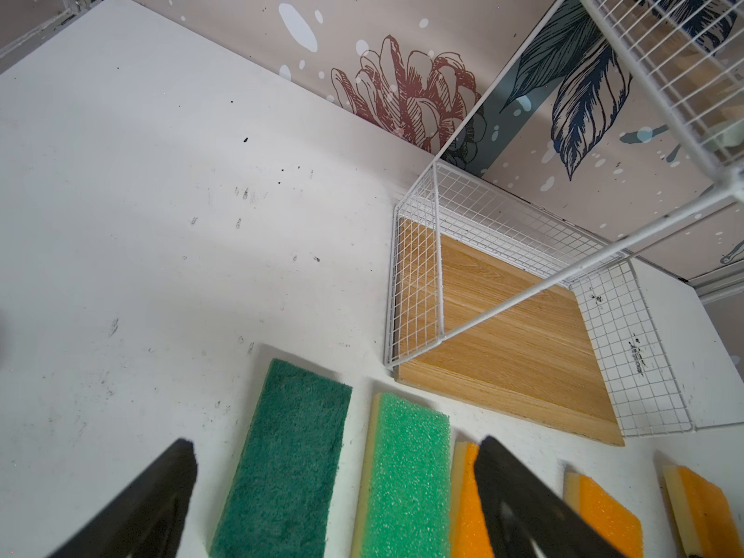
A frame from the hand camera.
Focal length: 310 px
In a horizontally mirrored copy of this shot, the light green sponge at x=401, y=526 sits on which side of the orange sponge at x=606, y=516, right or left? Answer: right
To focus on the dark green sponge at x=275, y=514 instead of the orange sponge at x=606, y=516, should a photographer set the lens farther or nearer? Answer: nearer
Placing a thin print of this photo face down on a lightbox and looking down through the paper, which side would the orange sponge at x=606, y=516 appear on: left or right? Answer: left
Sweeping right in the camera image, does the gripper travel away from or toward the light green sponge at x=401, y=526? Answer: toward
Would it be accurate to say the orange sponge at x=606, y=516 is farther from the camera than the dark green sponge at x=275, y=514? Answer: yes
